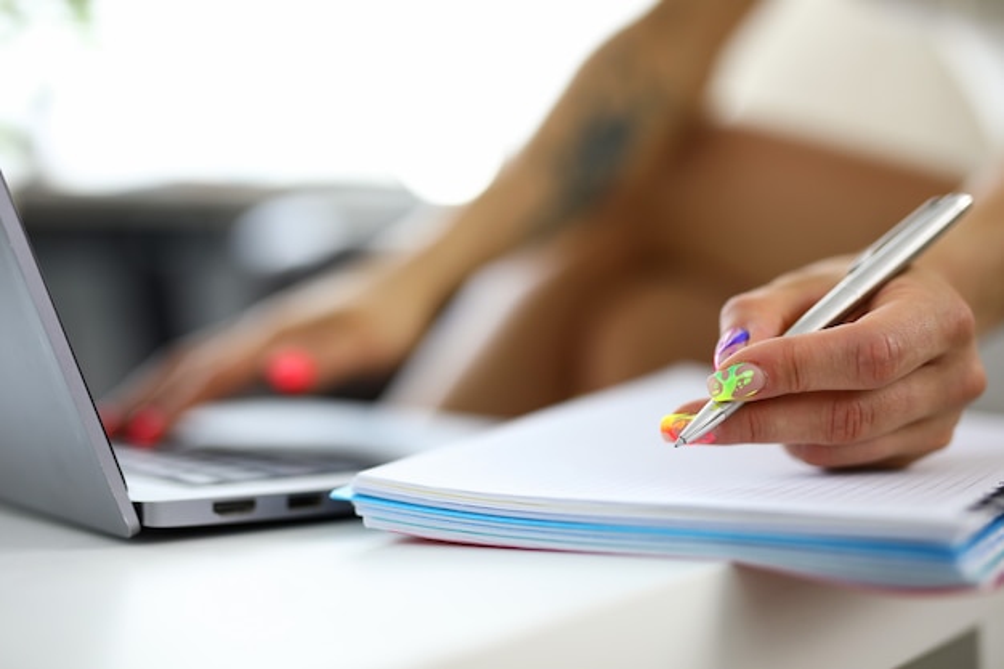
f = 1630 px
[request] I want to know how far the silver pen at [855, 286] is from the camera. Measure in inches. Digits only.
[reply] 20.7
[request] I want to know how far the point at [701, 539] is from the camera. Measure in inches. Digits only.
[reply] 18.7
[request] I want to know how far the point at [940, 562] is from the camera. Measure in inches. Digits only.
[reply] 17.2
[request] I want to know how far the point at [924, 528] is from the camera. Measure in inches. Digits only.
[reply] 17.3
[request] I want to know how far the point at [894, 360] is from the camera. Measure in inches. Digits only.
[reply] 19.5
